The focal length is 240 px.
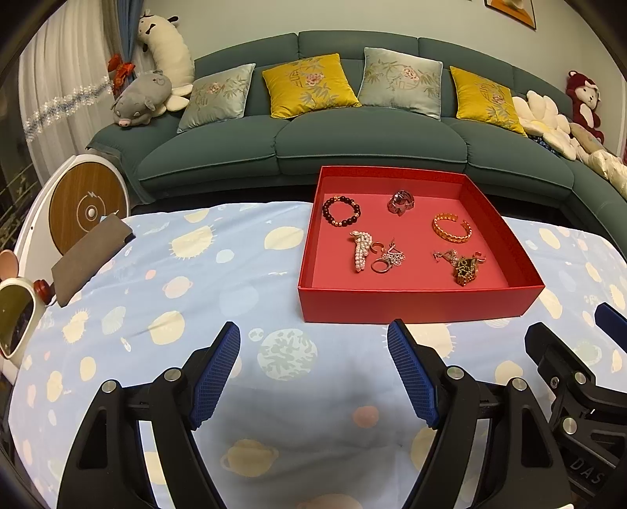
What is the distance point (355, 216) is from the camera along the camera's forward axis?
32.3 centimetres

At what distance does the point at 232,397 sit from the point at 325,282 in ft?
0.47

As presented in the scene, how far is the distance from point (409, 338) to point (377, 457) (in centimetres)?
11.4

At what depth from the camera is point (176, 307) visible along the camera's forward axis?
0.24 m

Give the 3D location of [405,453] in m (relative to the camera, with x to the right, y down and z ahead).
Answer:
(0.066, 0.138, 0.127)

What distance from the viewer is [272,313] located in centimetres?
23.0

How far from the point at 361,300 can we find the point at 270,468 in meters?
0.15

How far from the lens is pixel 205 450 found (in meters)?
0.13

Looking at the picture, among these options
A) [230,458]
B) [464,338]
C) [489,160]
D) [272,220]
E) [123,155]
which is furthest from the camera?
[123,155]

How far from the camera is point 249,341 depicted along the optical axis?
0.685 feet

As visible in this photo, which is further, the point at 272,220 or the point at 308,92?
the point at 308,92

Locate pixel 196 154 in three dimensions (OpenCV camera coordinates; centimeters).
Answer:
(-47.1, -43.5, 82.1)

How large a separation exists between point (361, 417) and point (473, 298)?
0.435ft

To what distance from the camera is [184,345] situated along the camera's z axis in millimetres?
206

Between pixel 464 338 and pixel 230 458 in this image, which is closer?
pixel 230 458

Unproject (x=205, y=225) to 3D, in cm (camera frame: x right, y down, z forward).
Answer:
(-16.8, -5.8, 34.2)

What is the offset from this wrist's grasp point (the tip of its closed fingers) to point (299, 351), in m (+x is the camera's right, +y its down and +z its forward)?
(-0.012, 0.041, 0.069)

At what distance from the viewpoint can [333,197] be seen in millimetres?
358

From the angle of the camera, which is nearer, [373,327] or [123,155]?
[373,327]

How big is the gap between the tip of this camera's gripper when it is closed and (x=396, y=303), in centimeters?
8.5

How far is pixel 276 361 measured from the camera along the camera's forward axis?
194 millimetres

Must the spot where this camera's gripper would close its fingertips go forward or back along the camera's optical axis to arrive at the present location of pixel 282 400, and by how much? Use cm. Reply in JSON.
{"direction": "forward", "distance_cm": 3.8}

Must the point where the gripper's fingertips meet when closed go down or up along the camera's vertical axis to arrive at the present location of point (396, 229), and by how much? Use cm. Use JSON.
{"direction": "up", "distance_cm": 8.0}

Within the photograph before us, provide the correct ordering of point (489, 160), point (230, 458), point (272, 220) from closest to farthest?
point (230, 458), point (272, 220), point (489, 160)

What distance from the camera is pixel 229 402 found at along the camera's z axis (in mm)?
167

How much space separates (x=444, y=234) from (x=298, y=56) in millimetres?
1397

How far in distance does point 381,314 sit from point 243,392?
0.438 feet
